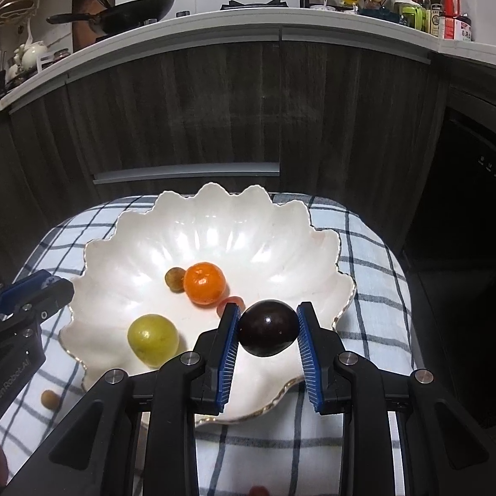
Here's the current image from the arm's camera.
[request] depth of the dark plum at (268,327)
Answer in centimeters.
[reply] 10.4 centimetres
[request] Range to the yellow-green round fruit at (152,335), in centimeters?
[reply] 19.0 centimetres
[request] Width of the dark plum at (268,327) please. Answer in centimeters.
[reply] 2.8 centimetres
[request] The dark plum at (268,327) is how far from the yellow-green round fruit at (152,335), in centimeters?
[reply] 13.7 centimetres
